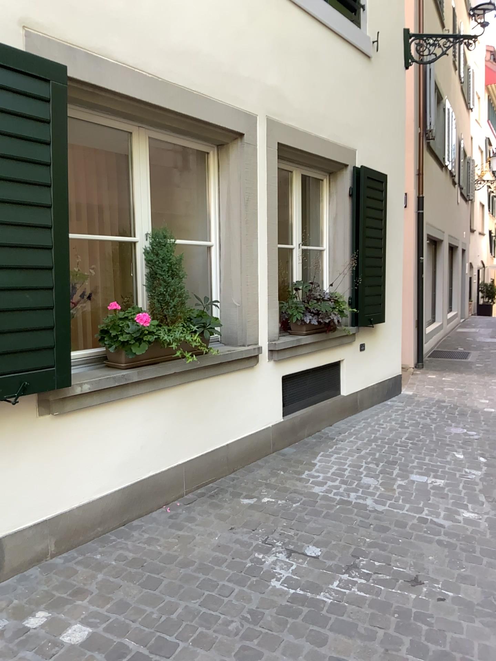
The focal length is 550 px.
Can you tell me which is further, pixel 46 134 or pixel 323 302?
pixel 323 302

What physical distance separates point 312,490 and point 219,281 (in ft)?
5.26

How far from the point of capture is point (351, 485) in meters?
3.73

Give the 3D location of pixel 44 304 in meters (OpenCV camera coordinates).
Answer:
(-0.94, -0.11, 2.52)

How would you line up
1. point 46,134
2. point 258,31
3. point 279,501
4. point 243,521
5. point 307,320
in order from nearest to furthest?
point 46,134, point 243,521, point 279,501, point 258,31, point 307,320

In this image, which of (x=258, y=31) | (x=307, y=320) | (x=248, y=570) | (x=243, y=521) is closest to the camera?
(x=248, y=570)

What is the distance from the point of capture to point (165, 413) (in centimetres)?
341

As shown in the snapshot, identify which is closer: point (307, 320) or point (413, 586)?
point (413, 586)

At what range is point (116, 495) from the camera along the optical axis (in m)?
3.10

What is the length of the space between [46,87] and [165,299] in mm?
1371

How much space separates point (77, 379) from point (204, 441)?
1.14 meters

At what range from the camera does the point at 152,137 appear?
351cm

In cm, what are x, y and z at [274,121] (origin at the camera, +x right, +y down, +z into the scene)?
(19, -158, 421)

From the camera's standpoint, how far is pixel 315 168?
16.4ft

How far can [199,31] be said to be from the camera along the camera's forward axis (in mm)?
3449

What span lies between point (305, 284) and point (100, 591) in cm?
319

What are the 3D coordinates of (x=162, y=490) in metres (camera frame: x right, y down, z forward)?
(-0.53, 1.00, 3.41)

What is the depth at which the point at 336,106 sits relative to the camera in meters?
4.93

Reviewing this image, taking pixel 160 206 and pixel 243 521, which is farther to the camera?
pixel 160 206

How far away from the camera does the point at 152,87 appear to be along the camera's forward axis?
3.17m

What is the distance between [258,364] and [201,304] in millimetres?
705

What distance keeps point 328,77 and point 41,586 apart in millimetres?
4386

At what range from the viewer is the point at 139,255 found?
344 centimetres
